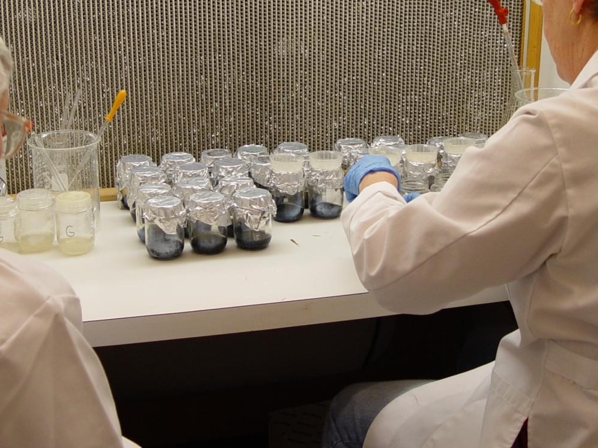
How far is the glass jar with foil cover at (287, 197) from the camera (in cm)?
164.6
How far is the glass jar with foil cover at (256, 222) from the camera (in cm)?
149.1
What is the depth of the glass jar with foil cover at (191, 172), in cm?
165.2
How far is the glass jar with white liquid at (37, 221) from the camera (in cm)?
150.0
